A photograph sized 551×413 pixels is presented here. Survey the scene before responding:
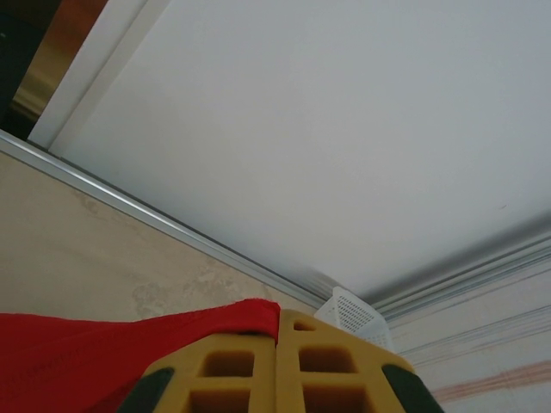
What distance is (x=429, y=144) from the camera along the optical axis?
67.2 centimetres

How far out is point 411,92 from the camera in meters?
0.592

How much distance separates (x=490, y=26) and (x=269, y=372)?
64.5 cm

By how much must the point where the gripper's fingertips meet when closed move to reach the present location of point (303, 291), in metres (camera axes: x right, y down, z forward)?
(0.088, 0.212, 0.857)

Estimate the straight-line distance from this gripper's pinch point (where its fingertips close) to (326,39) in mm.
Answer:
528

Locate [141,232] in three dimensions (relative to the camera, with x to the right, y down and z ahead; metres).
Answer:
(-0.253, 0.055, 0.648)

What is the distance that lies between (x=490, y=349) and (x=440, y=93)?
2.017ft

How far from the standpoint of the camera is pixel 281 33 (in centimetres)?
51.6

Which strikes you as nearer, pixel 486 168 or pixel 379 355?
pixel 379 355

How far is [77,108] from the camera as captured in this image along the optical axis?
0.598 meters

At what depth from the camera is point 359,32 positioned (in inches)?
20.38

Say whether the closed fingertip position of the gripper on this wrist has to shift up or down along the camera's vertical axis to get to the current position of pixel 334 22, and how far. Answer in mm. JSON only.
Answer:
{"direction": "up", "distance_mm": 311}

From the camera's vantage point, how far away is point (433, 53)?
54.3 centimetres

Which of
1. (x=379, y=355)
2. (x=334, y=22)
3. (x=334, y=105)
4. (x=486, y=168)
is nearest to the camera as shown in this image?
(x=379, y=355)

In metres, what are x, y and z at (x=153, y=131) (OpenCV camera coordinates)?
(-0.226, -0.140, 0.639)

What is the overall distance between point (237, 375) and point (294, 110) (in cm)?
58.0

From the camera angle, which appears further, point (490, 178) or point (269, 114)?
point (490, 178)

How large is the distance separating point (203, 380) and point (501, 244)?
1046mm

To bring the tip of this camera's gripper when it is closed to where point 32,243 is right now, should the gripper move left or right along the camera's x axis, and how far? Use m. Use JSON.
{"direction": "left", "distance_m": 0.357}

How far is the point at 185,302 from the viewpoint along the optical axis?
2.094ft

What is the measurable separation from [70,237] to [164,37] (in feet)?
1.156

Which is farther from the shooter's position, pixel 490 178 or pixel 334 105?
pixel 490 178

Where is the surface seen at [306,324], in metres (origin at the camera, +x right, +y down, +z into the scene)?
(0.008, 0.029, 0.082)

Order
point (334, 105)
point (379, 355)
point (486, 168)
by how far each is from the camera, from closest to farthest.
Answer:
point (379, 355), point (334, 105), point (486, 168)

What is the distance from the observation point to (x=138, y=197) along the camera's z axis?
0.758 meters

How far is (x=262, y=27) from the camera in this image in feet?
1.673

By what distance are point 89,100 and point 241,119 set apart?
0.268 meters
